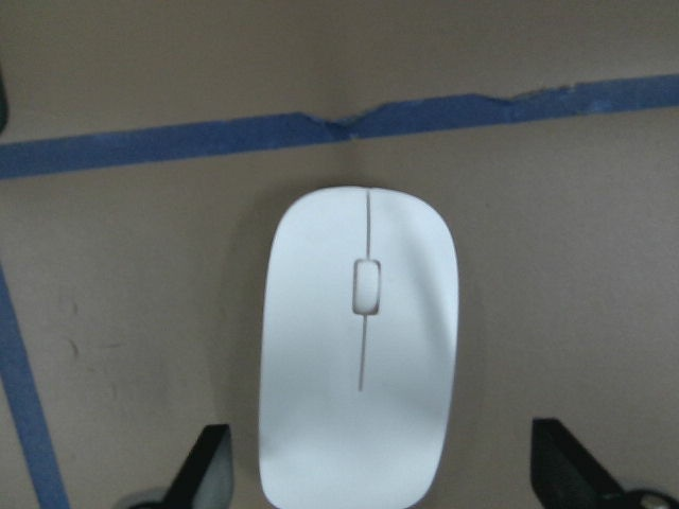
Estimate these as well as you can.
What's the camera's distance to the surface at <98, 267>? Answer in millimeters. 152 millimeters.
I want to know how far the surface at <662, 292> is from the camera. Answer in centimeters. 17.2 centimeters.
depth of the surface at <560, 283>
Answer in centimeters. 16.7 centimeters.
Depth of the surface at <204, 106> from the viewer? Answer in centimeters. 14.4 centimeters.
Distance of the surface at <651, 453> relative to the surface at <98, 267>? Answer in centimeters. 21.0 centimeters.
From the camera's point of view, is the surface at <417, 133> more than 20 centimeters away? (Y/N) N.
